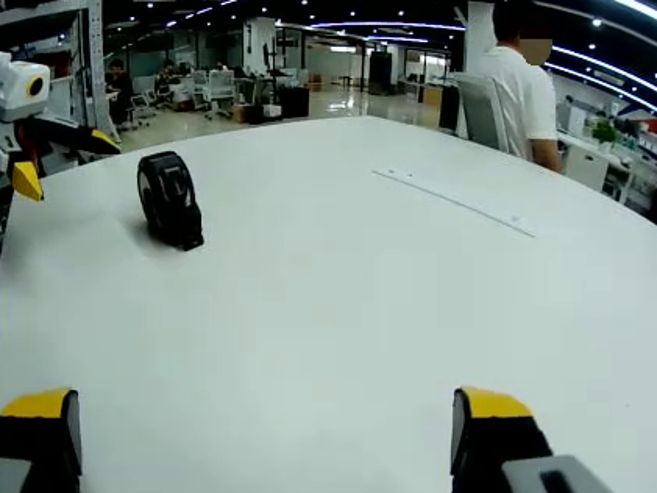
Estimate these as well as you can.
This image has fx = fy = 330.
<question>Who is nearer to the camera, the point at [266, 119] or the point at [33, 270]?</question>
<answer>the point at [33, 270]</answer>
<question>Depth of the point at [454, 209] from the viewer?</question>
<answer>45.2 centimetres</answer>
<question>The point at [476, 11] — depth?</question>
<answer>395.5 centimetres</answer>
<question>how much further is the point at [465, 376] than the point at [334, 473] from the cam</question>
<answer>6.2 centimetres</answer>
<question>How far is it from the point at [476, 11] over to the point at [454, 209]?</question>
<answer>559.9 centimetres</answer>
<question>Checking: how far is the point at [355, 195] from my camera right now?</question>
<answer>45.8 centimetres</answer>
<question>What is the direct line distance between the point at [334, 473] and the point at [266, 119]?</question>
<answer>472.4 centimetres</answer>
